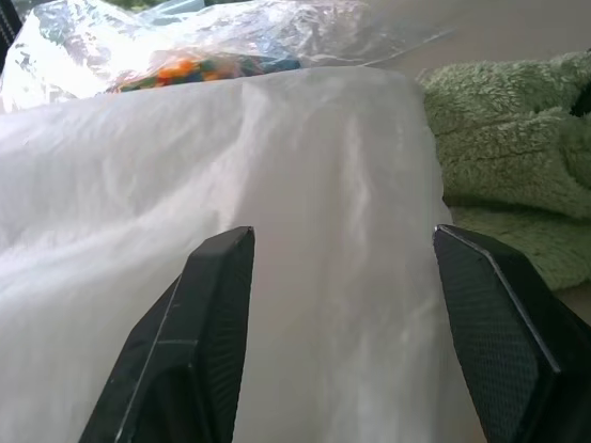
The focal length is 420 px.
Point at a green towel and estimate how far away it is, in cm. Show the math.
Pixel: (545, 180)
Edge pixels: (530, 61), (554, 288)
Apparent size = √((554 − 530)² + (288 − 61)²) = 228 px
True size ≈ 9.0 cm
Distance = focal length × true size / apparent size = 420 × 9.0 / 228 = 16.6 cm
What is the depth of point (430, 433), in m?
0.089
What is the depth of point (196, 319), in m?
0.064
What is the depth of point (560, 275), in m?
0.159
